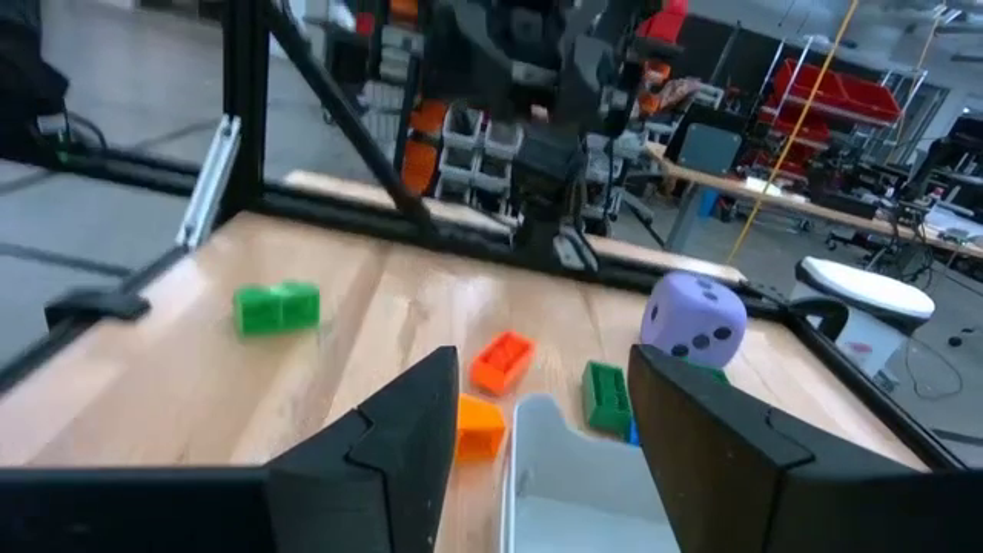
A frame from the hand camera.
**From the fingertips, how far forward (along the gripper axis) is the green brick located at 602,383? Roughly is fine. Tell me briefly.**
10 inches ahead.

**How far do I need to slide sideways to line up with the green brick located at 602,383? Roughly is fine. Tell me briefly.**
Estimate: 3 inches right.

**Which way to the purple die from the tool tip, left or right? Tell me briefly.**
Hmm, right.

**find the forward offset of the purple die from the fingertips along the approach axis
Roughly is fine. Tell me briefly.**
Close to 13 inches.

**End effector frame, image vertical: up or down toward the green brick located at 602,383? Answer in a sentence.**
Camera frame says down.

